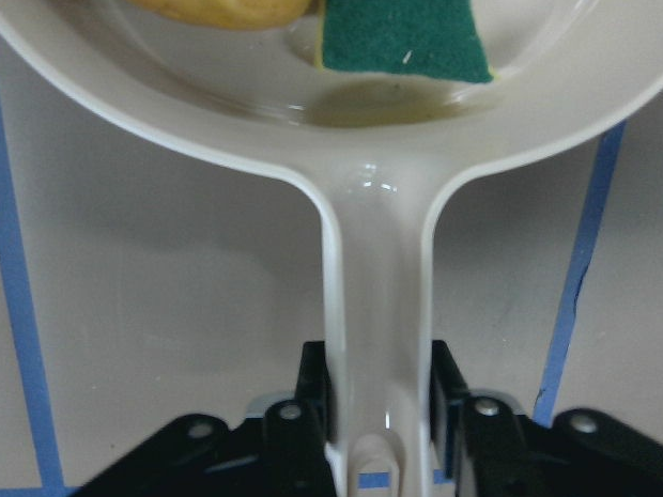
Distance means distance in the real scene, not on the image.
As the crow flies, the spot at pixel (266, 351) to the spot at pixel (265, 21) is 134 mm.
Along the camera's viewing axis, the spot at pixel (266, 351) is 223 mm out.
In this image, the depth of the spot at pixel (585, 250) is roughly 222 mm.
